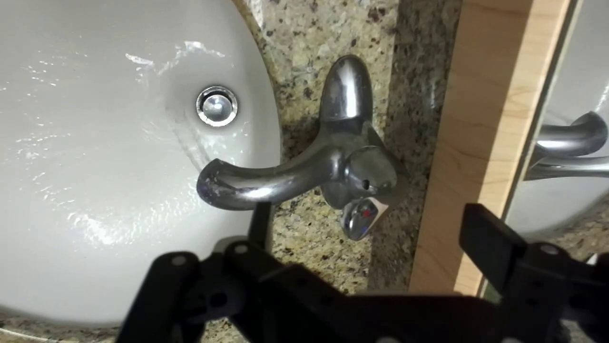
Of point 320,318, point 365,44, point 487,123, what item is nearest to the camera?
point 320,318

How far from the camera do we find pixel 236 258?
11.0cm

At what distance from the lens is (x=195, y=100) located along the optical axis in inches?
17.32

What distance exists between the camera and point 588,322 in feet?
0.374

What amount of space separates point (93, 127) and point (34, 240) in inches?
5.56

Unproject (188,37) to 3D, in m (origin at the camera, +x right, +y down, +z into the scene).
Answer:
(-0.131, -0.153, 0.394)

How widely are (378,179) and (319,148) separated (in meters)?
0.062

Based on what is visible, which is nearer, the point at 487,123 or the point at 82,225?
the point at 487,123

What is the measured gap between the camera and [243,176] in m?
0.260

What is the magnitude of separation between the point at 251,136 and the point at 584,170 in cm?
35.7

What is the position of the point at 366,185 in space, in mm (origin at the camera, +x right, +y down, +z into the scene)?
(45, 9, 256)

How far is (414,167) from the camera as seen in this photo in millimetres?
316

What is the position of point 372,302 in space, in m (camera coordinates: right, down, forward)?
(0.018, 0.035, 0.093)

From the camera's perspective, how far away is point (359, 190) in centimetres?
26.4

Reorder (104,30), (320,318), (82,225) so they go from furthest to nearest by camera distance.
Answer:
(82,225) → (104,30) → (320,318)

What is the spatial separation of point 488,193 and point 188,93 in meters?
0.351

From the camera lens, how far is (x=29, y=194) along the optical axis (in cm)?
38.7

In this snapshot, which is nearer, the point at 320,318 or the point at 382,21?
the point at 320,318

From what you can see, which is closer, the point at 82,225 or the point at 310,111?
the point at 310,111

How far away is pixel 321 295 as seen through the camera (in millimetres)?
87

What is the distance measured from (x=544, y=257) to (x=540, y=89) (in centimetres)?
13.1

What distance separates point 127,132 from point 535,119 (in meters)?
0.411

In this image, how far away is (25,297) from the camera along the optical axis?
14.72 inches
